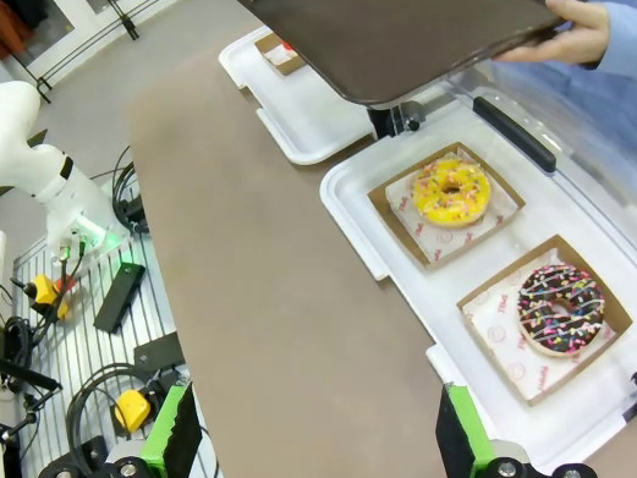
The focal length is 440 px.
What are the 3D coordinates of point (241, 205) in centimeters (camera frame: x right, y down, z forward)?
(-11.3, -4.9, 64.4)

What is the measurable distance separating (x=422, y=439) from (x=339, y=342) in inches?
5.58

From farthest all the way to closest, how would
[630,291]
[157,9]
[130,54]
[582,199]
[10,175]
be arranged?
[157,9] → [130,54] → [10,175] → [582,199] → [630,291]

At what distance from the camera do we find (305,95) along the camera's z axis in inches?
28.41

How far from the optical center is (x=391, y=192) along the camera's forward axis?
1.814ft

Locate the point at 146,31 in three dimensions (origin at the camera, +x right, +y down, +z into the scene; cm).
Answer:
(-159.6, -199.1, 366.7)

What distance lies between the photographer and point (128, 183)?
0.969 meters

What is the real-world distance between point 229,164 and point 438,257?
377mm

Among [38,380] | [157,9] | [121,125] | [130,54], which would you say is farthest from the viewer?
[157,9]

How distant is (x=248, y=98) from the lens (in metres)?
0.793

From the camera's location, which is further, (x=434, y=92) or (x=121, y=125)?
(x=121, y=125)

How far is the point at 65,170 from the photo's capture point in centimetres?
82.9

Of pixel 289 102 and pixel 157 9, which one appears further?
pixel 157 9

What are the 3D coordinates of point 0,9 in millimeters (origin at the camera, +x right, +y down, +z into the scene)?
(-2867, -2187, 2931)

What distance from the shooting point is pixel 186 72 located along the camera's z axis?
0.941 m

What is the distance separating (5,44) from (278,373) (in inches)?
176.51

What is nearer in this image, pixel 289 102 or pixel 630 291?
pixel 630 291

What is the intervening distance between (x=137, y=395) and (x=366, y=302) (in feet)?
1.391

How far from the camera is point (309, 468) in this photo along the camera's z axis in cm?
41.1

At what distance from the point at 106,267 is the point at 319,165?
54.5 cm

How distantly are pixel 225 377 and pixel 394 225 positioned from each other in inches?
10.72

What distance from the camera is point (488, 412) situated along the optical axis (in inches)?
15.32

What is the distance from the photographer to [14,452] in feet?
2.222
